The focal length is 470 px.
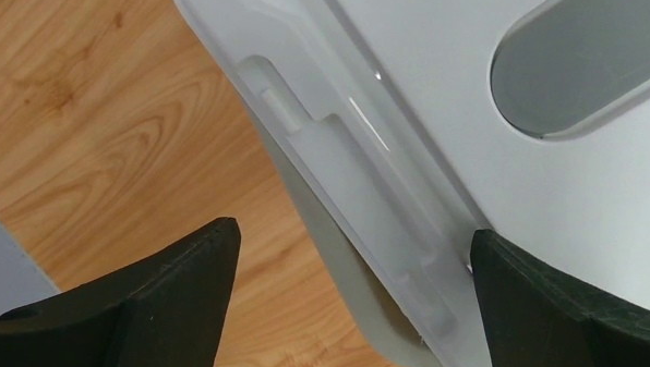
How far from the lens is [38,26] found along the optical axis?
12.47 inches

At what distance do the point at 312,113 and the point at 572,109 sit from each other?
7.2cm

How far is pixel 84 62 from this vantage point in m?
0.318

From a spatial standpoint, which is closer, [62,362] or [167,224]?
[62,362]

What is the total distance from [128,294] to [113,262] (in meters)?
0.300

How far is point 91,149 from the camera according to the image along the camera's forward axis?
336 millimetres

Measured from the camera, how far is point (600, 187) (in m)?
0.129

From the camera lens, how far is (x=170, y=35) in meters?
0.304

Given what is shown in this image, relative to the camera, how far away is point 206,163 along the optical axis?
0.325 metres

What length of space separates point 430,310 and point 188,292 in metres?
0.076

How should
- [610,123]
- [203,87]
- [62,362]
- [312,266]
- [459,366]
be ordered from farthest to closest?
[312,266] > [203,87] > [459,366] > [610,123] > [62,362]

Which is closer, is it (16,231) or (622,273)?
(622,273)

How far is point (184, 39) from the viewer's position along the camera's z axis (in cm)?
30.3

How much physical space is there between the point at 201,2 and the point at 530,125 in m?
0.096

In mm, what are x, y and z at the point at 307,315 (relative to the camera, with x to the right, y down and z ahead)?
(-13, 96, 346)

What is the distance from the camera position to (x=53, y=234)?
1.187 feet

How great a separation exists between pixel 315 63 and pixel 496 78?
1.97 inches

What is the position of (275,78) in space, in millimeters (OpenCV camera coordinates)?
(-14, -29, 131)

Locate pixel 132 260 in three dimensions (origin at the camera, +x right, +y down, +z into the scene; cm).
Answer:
(-14.1, 5.7, 35.7)

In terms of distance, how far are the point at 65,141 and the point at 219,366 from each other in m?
0.201

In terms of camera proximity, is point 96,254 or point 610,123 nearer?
point 610,123

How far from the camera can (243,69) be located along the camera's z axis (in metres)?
0.130

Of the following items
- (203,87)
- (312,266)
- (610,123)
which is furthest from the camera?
(312,266)
